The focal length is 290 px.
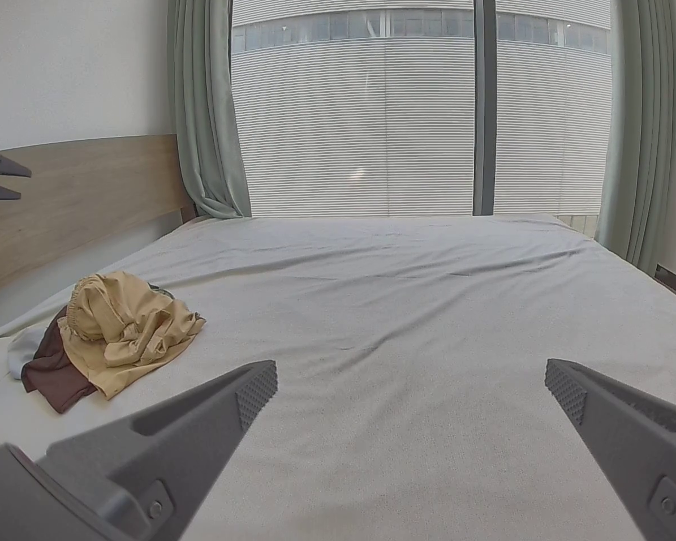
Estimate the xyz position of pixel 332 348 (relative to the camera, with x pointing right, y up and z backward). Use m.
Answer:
(-0.014, -0.153, -0.585)

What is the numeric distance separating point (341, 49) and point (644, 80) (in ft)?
5.247

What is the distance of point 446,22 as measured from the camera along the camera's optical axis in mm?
1085

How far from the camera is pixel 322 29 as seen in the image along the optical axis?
4.057ft

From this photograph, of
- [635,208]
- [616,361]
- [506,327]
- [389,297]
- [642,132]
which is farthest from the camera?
[635,208]

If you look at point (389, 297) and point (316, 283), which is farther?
point (316, 283)

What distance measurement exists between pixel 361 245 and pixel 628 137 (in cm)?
140.9

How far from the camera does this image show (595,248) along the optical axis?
31.36 inches

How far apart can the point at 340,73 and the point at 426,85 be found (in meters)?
0.457

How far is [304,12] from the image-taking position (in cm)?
121.3

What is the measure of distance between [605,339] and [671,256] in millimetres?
1347

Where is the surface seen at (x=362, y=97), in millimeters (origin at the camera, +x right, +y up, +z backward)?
(94, 879, -1347)

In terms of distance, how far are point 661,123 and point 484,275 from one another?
4.446 ft

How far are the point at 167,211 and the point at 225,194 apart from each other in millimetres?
320

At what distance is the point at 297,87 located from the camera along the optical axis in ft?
4.560

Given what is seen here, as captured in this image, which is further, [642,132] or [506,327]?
[642,132]

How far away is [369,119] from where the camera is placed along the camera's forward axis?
138.5 cm

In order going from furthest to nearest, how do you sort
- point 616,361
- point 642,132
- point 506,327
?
point 642,132
point 506,327
point 616,361

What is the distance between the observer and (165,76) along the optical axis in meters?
1.311

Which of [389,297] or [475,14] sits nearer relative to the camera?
[389,297]

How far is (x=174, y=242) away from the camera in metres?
1.283

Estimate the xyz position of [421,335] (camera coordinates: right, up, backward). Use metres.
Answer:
(0.164, -0.135, -0.582)

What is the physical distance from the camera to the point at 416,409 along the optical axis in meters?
0.423
